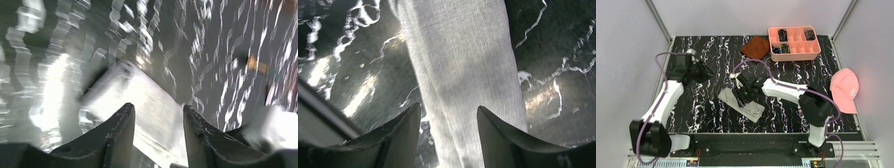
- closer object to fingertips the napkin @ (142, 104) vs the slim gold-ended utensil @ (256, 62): napkin
